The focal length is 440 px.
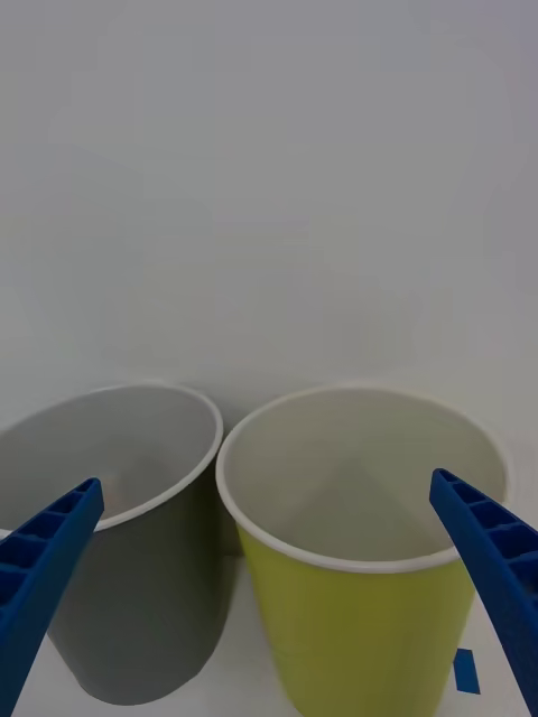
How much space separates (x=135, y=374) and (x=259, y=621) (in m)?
0.285

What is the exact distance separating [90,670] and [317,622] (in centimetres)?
22.6

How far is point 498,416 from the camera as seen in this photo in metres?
0.403

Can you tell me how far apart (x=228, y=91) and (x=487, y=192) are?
0.215m

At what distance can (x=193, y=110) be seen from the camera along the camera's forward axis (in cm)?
35.1

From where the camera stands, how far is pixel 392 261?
36.7 centimetres

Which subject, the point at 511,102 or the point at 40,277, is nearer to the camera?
the point at 511,102

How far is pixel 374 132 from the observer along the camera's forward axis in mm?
334

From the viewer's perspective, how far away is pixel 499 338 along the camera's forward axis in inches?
14.85

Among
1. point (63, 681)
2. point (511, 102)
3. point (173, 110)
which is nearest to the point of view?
point (511, 102)

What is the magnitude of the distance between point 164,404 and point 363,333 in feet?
0.681

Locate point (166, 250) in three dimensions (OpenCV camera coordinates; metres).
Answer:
(-0.088, -0.101, 0.398)

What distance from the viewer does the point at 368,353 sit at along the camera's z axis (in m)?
0.403

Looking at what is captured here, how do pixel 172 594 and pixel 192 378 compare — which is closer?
pixel 172 594

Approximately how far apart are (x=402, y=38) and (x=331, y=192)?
11.2 centimetres

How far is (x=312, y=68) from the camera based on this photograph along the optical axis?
0.325m

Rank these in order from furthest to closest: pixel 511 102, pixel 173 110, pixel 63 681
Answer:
1. pixel 63 681
2. pixel 173 110
3. pixel 511 102

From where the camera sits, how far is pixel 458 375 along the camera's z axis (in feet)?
1.300

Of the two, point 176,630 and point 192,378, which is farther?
point 192,378

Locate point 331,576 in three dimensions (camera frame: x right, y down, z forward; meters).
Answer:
(0.037, 0.119, 0.242)

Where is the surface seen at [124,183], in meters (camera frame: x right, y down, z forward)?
(-0.122, -0.157, 0.385)

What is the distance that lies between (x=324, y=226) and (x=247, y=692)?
41.4cm

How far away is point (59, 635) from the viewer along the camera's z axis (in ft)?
1.152
